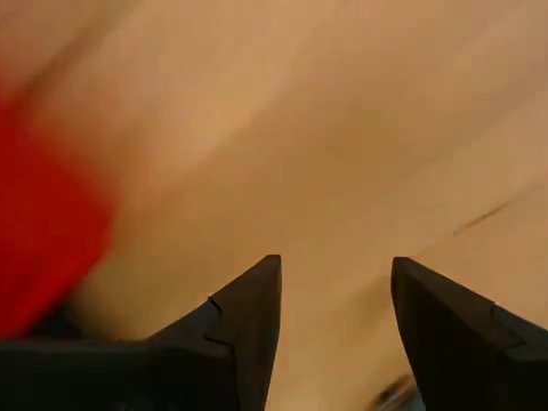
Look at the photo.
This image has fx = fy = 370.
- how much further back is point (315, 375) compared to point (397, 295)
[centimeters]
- about 19.1 centimeters
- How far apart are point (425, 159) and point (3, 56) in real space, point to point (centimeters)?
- about 27.5 centimeters
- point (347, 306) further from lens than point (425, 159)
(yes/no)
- yes
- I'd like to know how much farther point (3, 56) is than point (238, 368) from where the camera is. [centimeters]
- about 17.7 centimeters
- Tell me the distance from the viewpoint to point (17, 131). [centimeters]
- about 25.5 centimeters
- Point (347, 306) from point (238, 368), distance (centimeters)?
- about 21.6 centimeters
